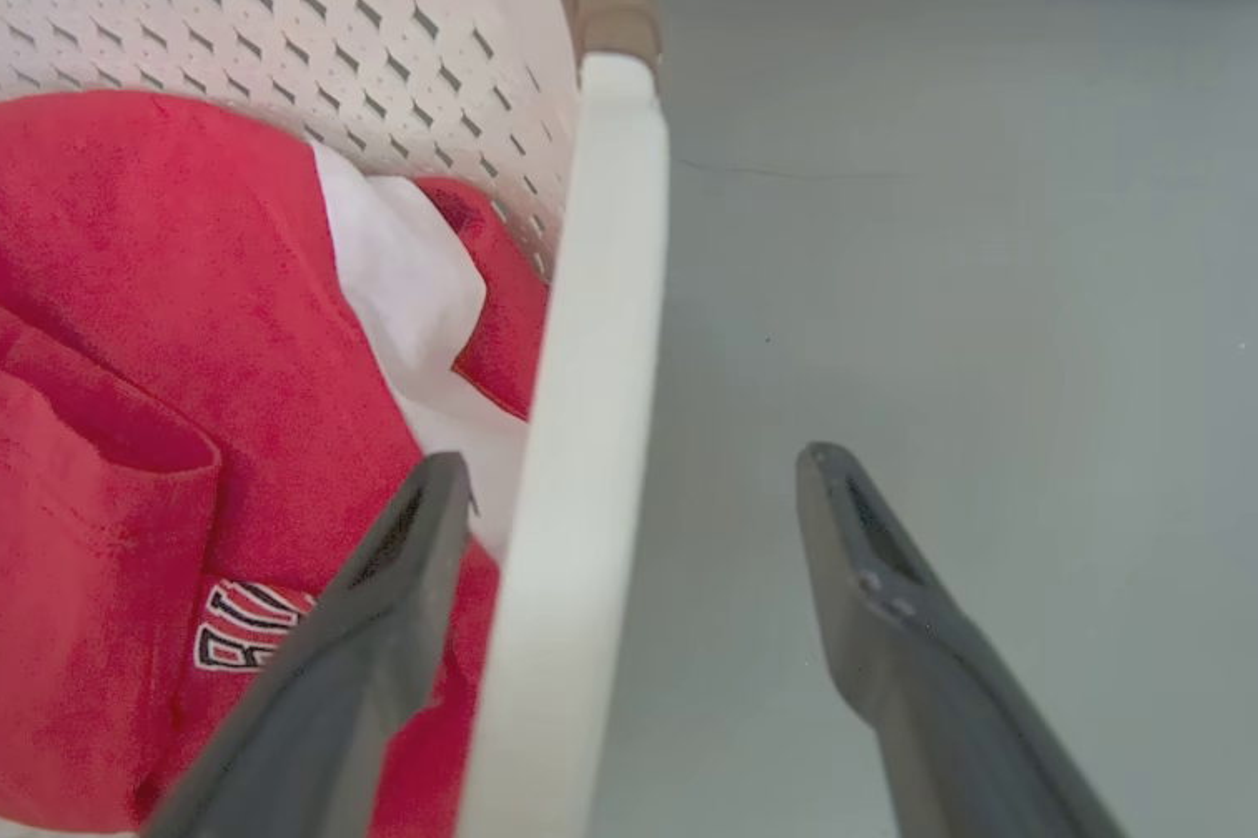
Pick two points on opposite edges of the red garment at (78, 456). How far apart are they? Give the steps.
Physical size: about 15.4 cm
Opposite edges: (6, 815), (152, 95)
Size in the image = sqrt((152 - 6)^2 + (815 - 95)^2) = 735 px
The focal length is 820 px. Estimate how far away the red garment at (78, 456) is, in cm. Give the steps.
Depth = focal length * physical size / size in the image = 820 * 15.4 / 735 = 17.2 cm
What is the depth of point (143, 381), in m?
0.17
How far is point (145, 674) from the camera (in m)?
0.16
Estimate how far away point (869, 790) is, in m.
0.20
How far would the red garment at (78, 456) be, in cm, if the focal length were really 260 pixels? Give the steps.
Depth = focal length * physical size / size in the image = 260 * 15.4 / 735 = 5.4 cm
